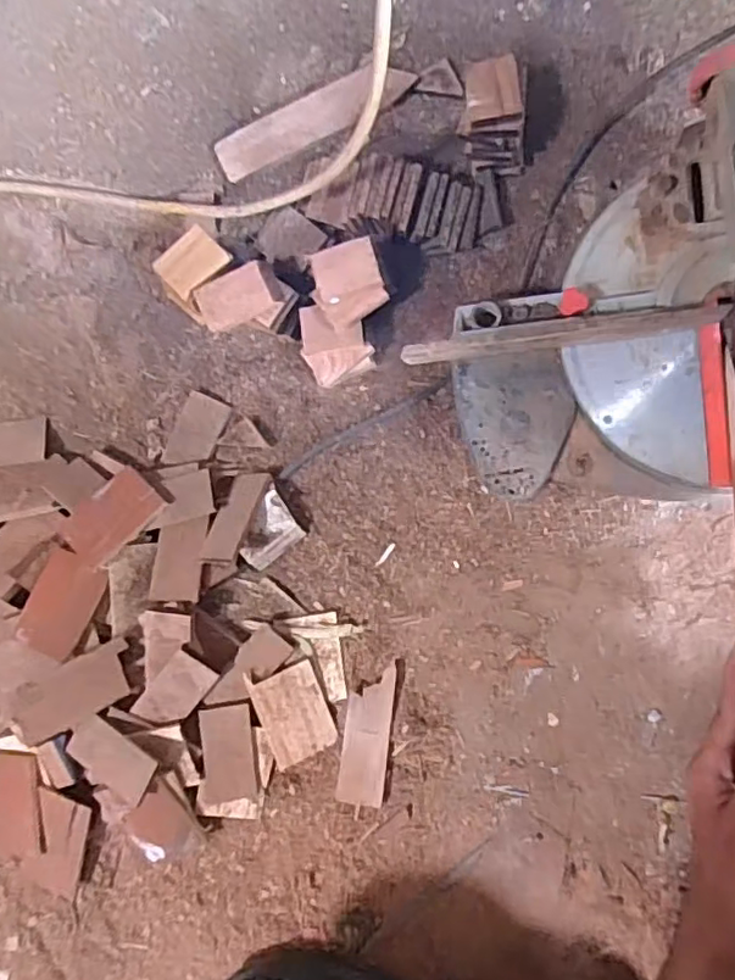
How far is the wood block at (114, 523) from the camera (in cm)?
52.8
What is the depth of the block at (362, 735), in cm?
52.6
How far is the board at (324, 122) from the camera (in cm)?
54.3
